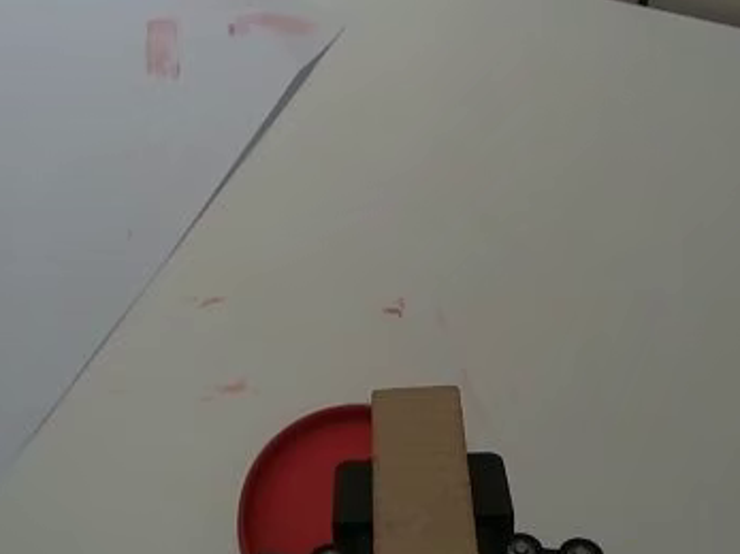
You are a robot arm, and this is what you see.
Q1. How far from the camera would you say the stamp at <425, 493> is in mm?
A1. roughly 154 mm

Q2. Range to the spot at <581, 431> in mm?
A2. roughly 249 mm

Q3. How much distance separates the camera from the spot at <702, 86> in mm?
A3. roughly 361 mm

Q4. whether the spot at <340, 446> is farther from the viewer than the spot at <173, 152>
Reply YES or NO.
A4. NO

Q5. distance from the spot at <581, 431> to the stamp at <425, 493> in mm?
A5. roughly 109 mm

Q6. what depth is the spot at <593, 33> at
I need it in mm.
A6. roughly 380 mm

